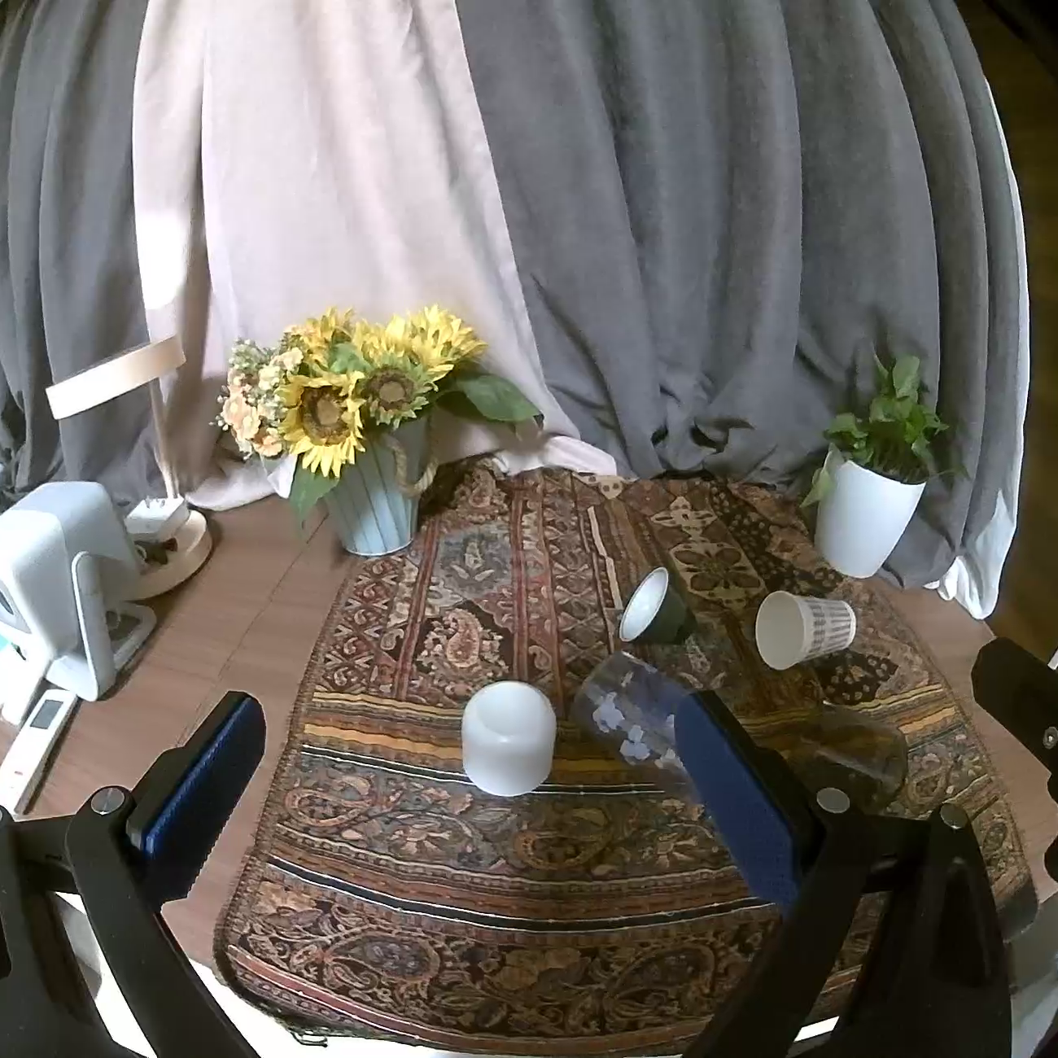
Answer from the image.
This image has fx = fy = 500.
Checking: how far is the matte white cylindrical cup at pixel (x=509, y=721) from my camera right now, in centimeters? The camera is 31.0 cm from the matte white cylindrical cup at pixel (x=509, y=721).
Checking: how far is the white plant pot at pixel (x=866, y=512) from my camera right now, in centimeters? The camera is 44.1 cm from the white plant pot at pixel (x=866, y=512).
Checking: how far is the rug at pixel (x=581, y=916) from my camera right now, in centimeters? The camera is 24.8 cm from the rug at pixel (x=581, y=916).
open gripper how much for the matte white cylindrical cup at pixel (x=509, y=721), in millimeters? My estimate is 61 mm.
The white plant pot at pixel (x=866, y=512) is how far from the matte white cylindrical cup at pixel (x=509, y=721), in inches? 18.8 in or so.
